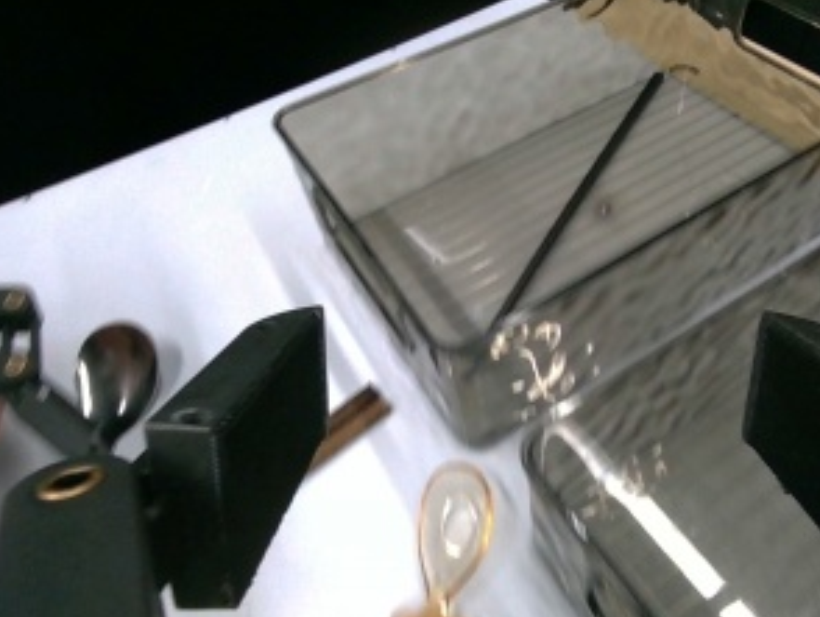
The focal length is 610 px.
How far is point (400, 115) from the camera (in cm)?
30.3
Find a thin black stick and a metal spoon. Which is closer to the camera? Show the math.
Thin black stick: at (656, 79), depth ≈ 37.8 cm
Metal spoon: at (118, 375), depth ≈ 25.9 cm
Compare the depths: 25.9 < 37.8
Answer: metal spoon
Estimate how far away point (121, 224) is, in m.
0.35
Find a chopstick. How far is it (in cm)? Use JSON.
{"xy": [361, 414], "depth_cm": 25.4}
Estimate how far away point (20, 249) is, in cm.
34.3
